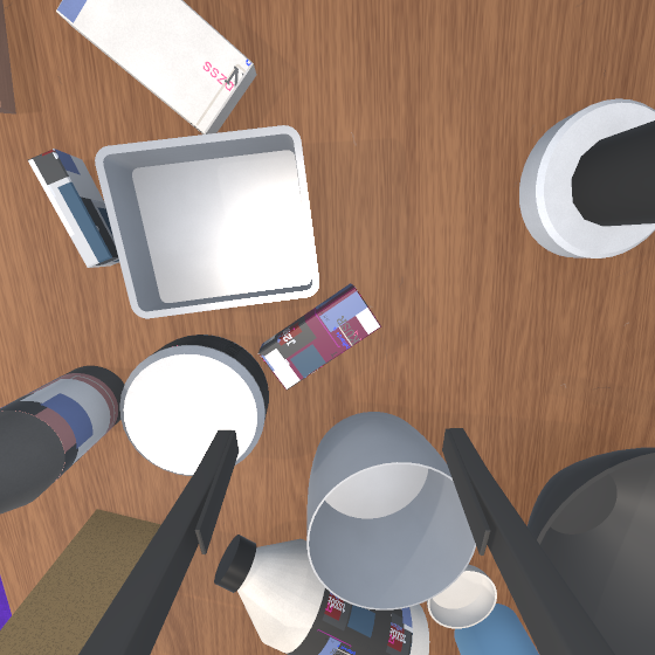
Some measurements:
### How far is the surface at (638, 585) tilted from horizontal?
50°

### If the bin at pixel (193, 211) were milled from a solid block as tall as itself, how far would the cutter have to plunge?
0.03 m

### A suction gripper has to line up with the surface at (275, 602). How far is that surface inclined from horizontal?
37°

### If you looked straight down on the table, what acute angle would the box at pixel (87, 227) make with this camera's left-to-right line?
68°

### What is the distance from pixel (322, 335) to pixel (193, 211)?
0.11 m

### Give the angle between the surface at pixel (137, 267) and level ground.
90°

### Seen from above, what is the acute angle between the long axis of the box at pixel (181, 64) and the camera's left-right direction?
38°

